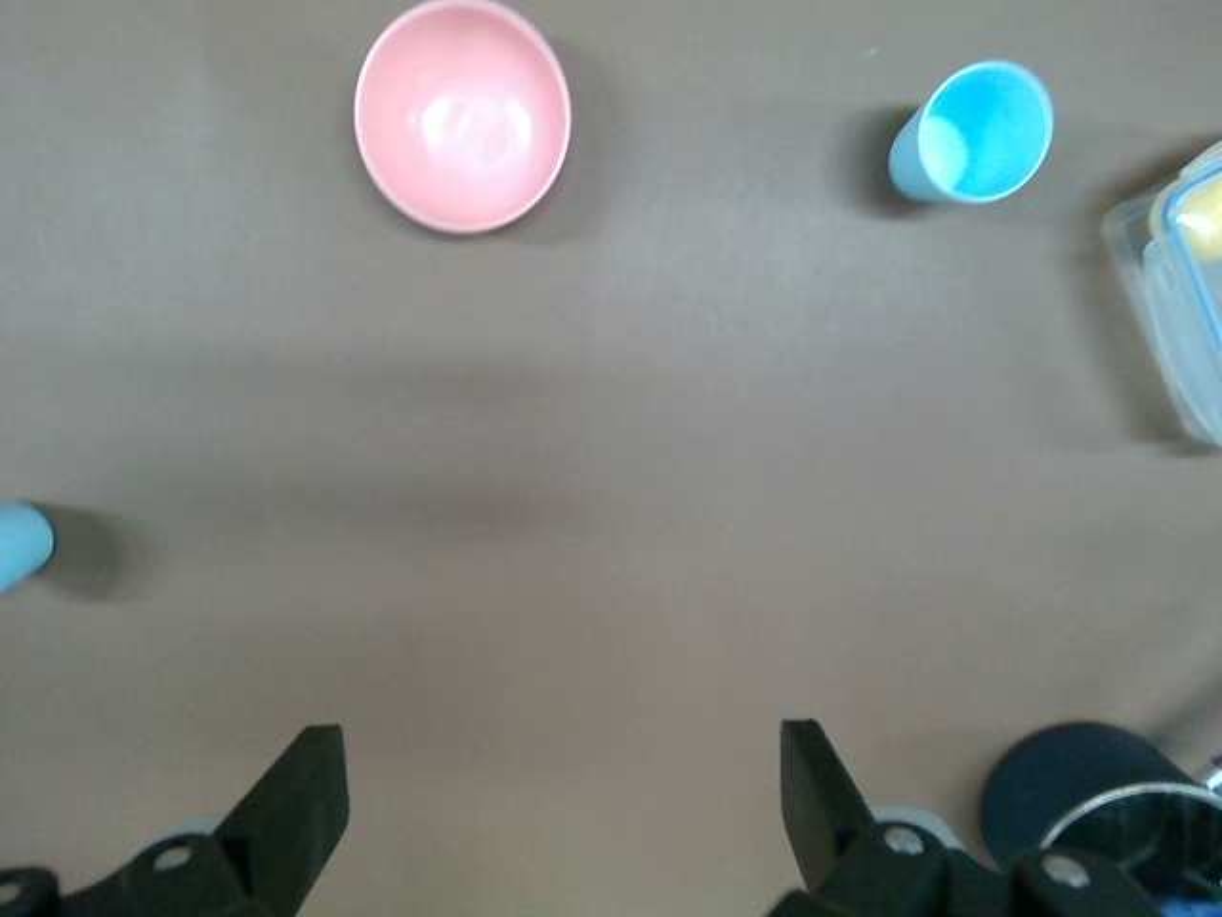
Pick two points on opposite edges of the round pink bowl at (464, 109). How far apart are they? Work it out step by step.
True span: about 13.5 cm
Opposite edges: (356, 116), (569, 116)
Span in pixels = 569 - 356 = 213 px
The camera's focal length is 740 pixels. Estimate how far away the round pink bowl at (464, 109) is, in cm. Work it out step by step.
Distance from the camera = focal length * true span / span in pixels = 740 * 13.5 / 213 = 46.9 cm
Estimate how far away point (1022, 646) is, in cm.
58.7
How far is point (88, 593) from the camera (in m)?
0.592
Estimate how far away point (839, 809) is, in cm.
11.5
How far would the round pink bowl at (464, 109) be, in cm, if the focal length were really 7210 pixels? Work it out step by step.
Distance from the camera = focal length * true span / span in pixels = 7210 * 13.5 / 213 = 457.0 cm
